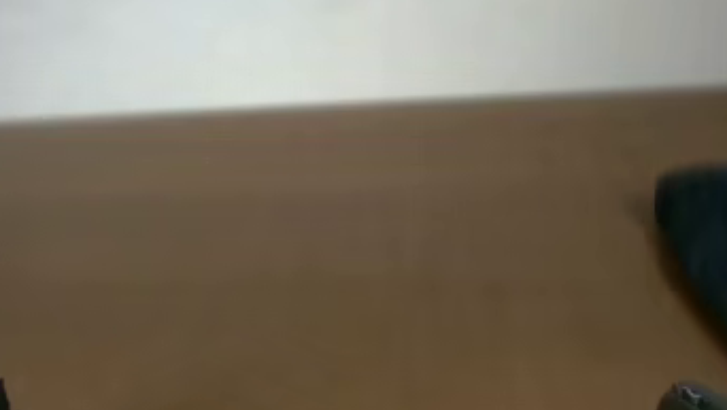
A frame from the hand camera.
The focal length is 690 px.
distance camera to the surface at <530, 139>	549 mm.
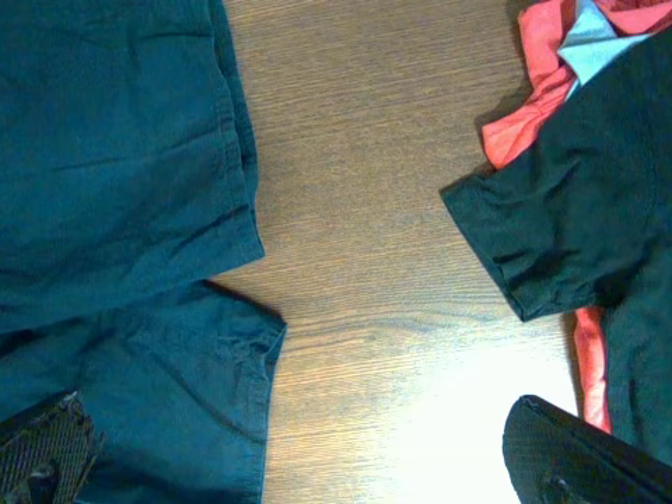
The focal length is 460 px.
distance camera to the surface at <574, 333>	379 mm.
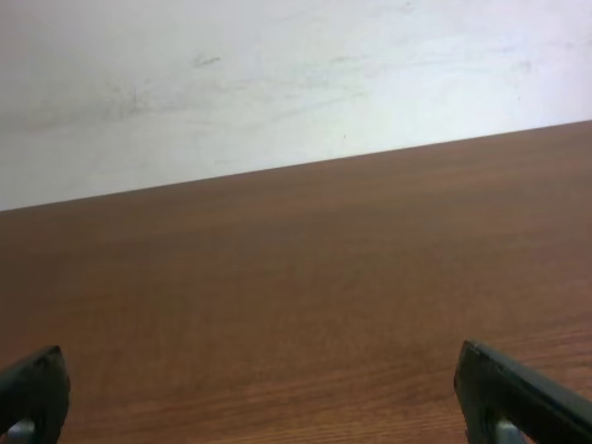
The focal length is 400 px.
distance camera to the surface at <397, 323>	328 mm.
